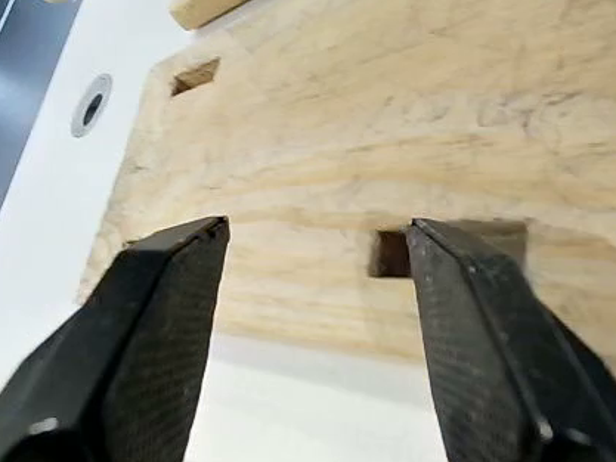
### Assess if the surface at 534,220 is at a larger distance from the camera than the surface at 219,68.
no

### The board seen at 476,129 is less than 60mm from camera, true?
no

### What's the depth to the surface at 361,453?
134mm

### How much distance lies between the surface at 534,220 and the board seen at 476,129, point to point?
28mm

